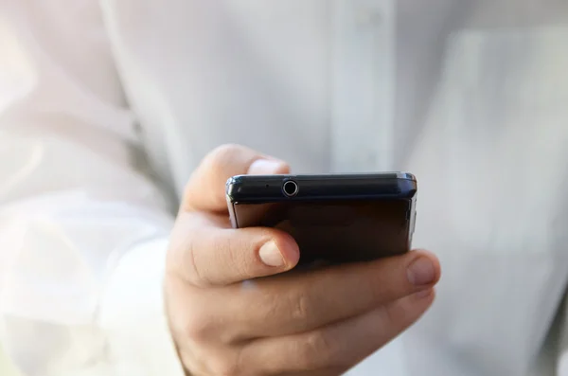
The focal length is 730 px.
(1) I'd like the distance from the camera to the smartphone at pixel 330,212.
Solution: 27.3 cm.
